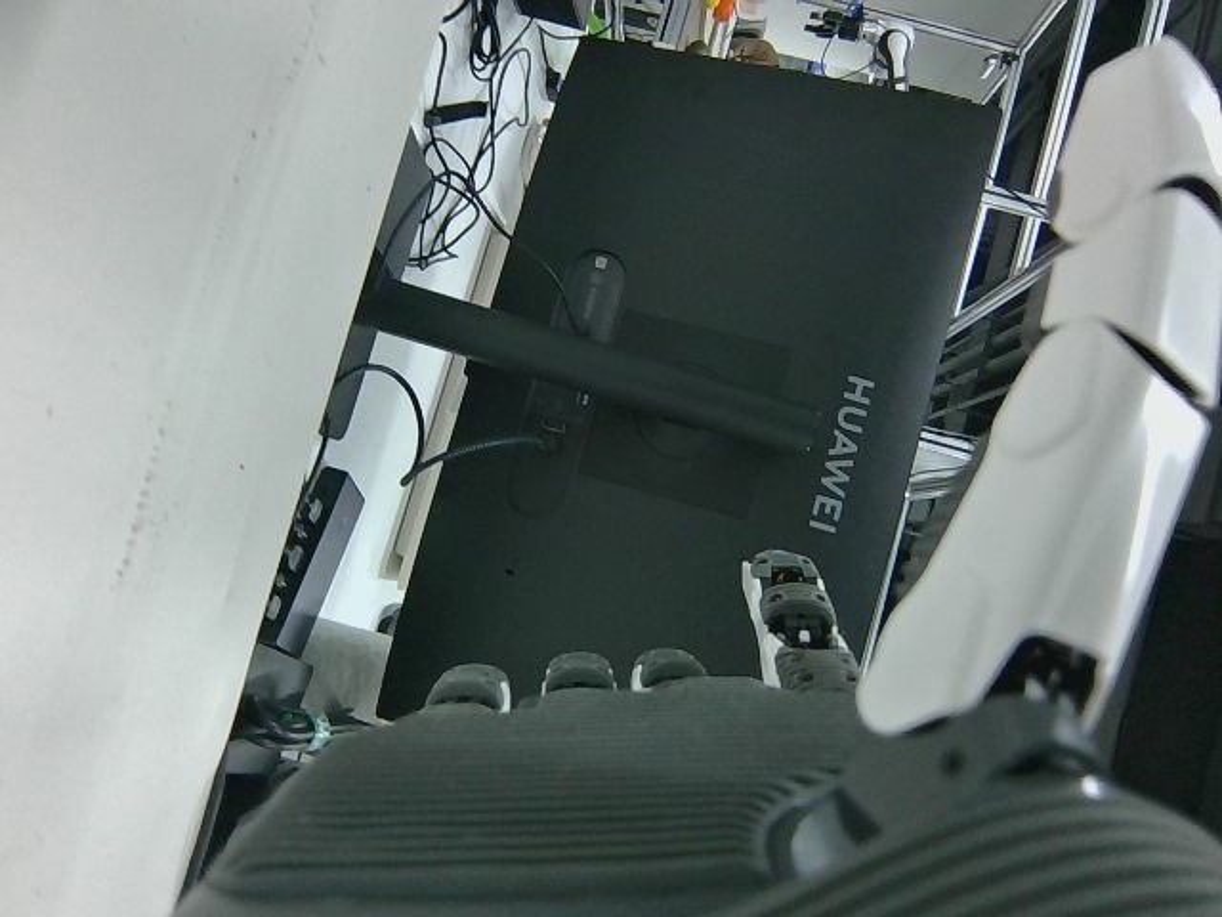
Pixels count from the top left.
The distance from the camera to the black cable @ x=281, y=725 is 56.3 cm.
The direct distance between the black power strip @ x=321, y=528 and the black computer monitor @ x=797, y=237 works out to 40.9 cm.
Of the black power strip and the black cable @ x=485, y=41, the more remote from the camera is the black cable.
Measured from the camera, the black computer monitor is 61.8 cm away.
